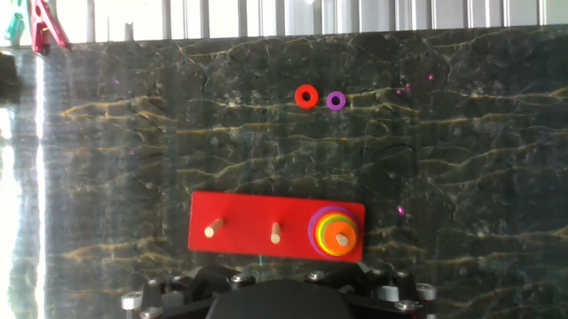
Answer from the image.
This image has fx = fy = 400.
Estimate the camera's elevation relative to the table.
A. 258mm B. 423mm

B. 423mm

